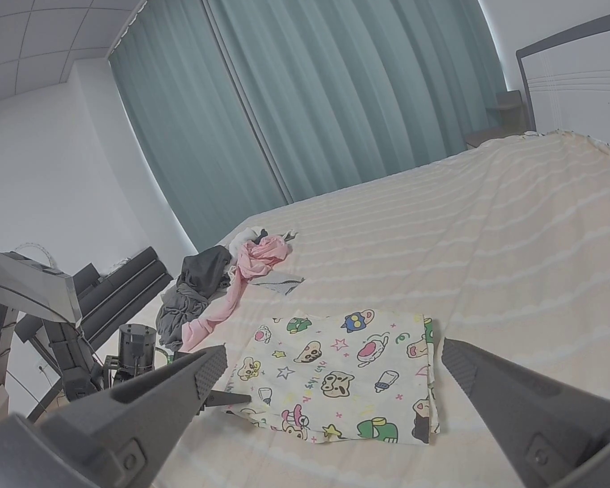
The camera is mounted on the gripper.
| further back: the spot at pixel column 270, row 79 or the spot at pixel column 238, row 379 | spot at pixel column 270, row 79 |
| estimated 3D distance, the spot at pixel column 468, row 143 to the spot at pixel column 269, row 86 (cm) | 143 |
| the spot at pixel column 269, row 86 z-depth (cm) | 147 |
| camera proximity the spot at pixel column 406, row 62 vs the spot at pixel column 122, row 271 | spot at pixel column 406, row 62 |
